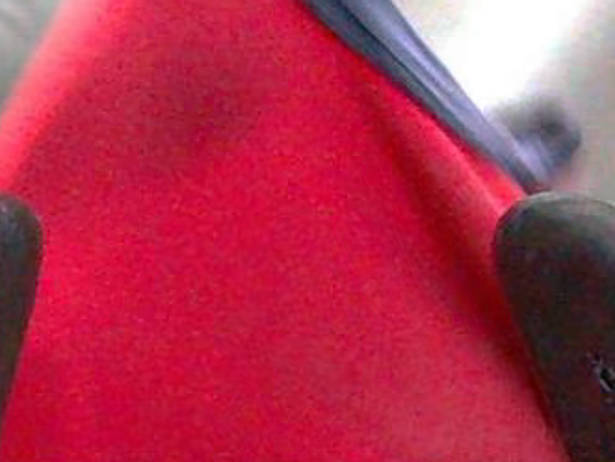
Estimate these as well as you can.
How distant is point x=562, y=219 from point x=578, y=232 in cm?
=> 0.4
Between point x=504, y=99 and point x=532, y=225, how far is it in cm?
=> 51.0
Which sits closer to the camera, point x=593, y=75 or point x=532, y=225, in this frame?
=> point x=532, y=225
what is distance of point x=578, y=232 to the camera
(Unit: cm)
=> 8.9
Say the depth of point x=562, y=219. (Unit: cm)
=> 9.2
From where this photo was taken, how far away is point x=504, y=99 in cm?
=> 58.3
